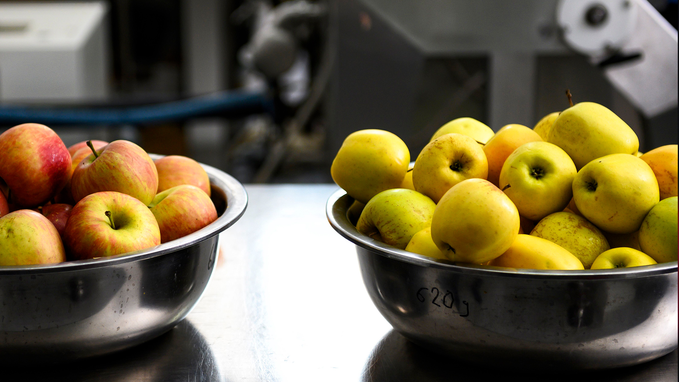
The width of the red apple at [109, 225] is 8 centimetres.
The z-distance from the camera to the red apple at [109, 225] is 98 centimetres.
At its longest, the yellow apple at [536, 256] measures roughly 7 centimetres.
